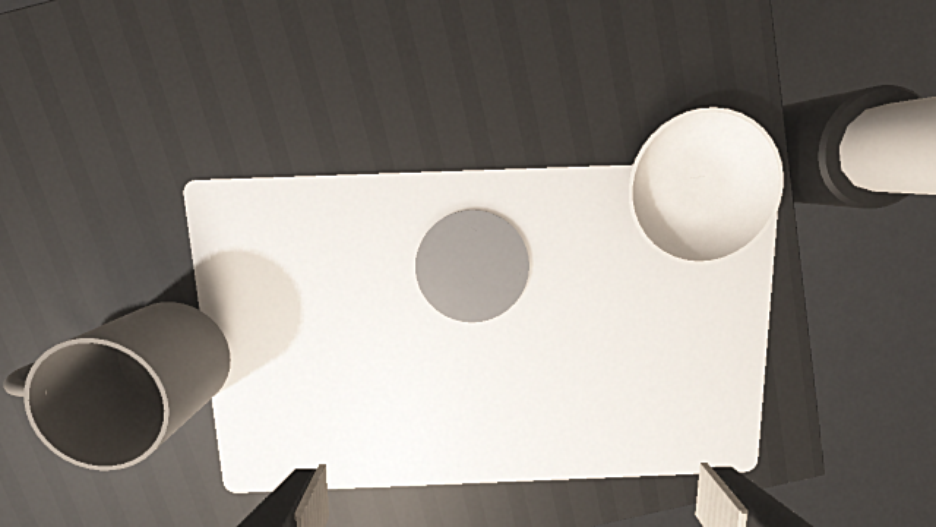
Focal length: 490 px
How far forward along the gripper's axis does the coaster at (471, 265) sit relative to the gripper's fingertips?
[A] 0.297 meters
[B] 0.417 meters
[A]
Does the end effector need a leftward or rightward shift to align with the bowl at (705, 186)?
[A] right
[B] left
[A]
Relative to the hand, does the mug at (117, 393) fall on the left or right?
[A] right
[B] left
[B]
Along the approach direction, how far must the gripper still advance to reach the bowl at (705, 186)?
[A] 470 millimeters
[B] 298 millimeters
[B]
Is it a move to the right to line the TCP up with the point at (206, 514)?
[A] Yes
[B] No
[B]
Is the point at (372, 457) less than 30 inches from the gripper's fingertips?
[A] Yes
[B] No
[A]
